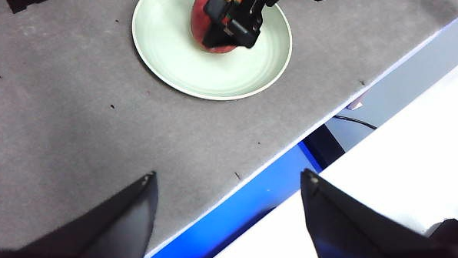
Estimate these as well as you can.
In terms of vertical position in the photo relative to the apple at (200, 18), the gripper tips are further down.
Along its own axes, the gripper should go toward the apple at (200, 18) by 35 millimetres to the left and 31 millimetres up.
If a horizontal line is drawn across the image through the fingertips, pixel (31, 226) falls below it.
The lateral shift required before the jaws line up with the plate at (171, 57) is 72 millimetres to the left.
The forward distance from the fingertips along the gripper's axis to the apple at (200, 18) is 302 millimetres.
